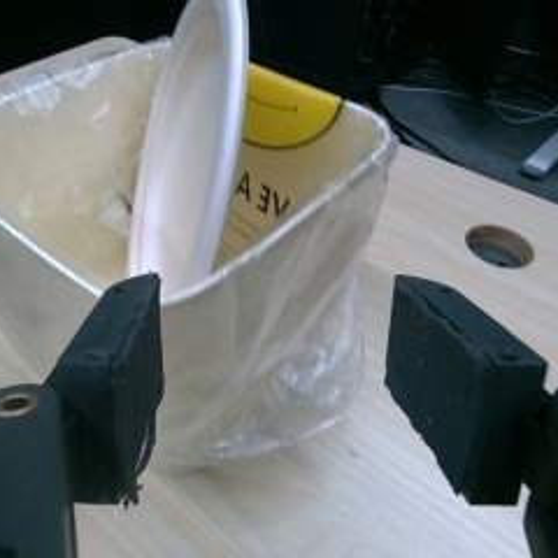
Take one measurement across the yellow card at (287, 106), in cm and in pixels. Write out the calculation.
Physical size: about 3.3 cm
Edge pixels: (272, 147), (297, 82)
Size in the image = sqrt((297 - 272)^2 + (147 - 82)^2) = 70 px
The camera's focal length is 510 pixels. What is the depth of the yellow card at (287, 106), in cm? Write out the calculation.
Distance = focal length * physical size / size in the image = 510 * 3.3 / 70 = 24.0 cm
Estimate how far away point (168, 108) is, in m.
0.28
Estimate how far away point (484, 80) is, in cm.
171.3
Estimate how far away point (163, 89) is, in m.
0.28
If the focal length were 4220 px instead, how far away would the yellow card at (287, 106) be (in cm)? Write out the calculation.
Distance = focal length * physical size / size in the image = 4220 * 3.3 / 70 = 198.9 cm
